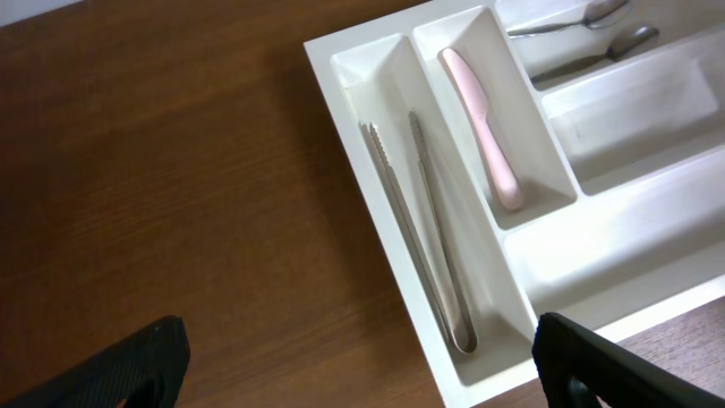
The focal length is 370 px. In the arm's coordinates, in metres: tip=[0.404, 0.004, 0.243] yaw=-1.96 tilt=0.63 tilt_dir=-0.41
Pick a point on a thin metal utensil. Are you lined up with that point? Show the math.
Thin metal utensil: at (446, 305)
Going straight down, the gripper lands at: (358, 286)
Gap right in the image: about 0.083 m
Gap up in the image: about -0.017 m
Image right, in the arm's axes = (cos(yaw), sin(yaw)) = (cos(-1.96), sin(-1.96)) = (-0.379, -0.925)
Image up, in the arm's axes = (-sin(yaw), cos(yaw)) = (0.925, -0.379)
Move = gap right * image right + gap up * image up = 0.083 * (-0.379, -0.925) + (-0.017) * (0.925, -0.379) = (-0.047, -0.070) m
New position = tip + move = (0.404, 0.004) + (-0.047, -0.070) = (0.357, -0.066) m
Length of the move = sqrt((-0.047)^2 + (-0.070)^2) = 0.084 m
Lined up (within 0.02 m)? 0.084 >= 0.02, so no
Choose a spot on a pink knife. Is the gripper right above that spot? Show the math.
Pink knife: at (467, 83)
Going straight down, the gripper lands at: (358, 286)
Gap right in the image: about 0.107 m
Gap up in the image: about 0.202 m
Image right, in the arm's axes = (cos(yaw), sin(yaw)) = (cos(-1.96), sin(-1.96)) = (-0.379, -0.925)
Image up, in the arm's axes = (-sin(yaw), cos(yaw)) = (0.925, -0.379)
Move = gap right * image right + gap up * image up = 0.107 * (-0.379, -0.925) + 0.202 * (0.925, -0.379) = (0.146, -0.176) m
New position = tip + move = (0.404, 0.004) + (0.146, -0.176) = (0.550, -0.172) m
Length of the move = sqrt(0.146^2 + (-0.176)^2) = 0.229 m
Lined up (within 0.02 m)? 0.229 >= 0.02, so no
